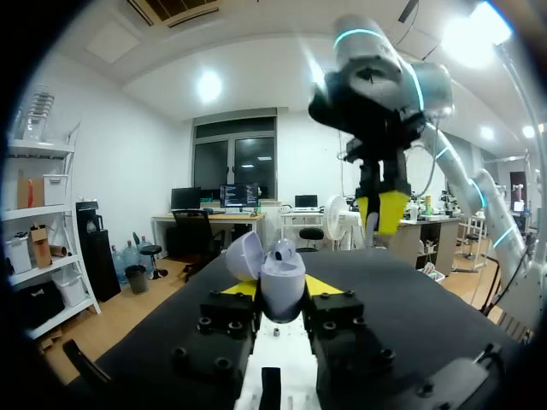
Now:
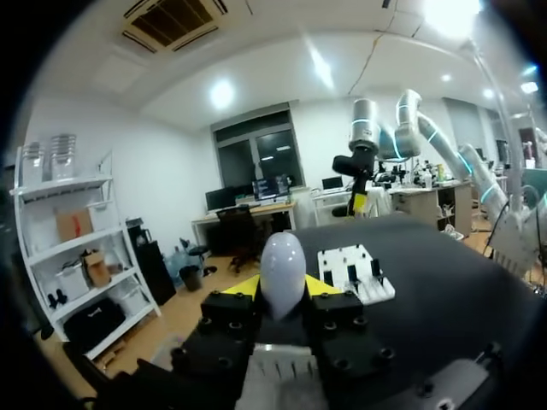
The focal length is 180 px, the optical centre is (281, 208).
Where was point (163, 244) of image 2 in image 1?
[114, 236]
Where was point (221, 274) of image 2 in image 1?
[171, 280]
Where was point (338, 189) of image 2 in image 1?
[311, 208]
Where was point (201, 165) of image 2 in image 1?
[173, 158]
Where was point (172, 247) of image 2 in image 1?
[124, 240]
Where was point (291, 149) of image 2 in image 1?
[271, 159]
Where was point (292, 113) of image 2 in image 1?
[279, 120]
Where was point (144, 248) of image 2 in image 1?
[94, 236]
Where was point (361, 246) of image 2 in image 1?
hidden
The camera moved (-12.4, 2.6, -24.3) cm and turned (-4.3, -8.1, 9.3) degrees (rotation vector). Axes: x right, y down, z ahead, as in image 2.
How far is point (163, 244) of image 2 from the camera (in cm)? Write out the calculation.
In image 1: (114, 236)
Lens distortion: too large to triangulate
Depth by eye ≈ 203.5 cm
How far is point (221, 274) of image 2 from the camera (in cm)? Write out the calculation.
In image 1: (171, 280)
Lens distortion: too large to triangulate
Depth by eye ≈ 225.7 cm
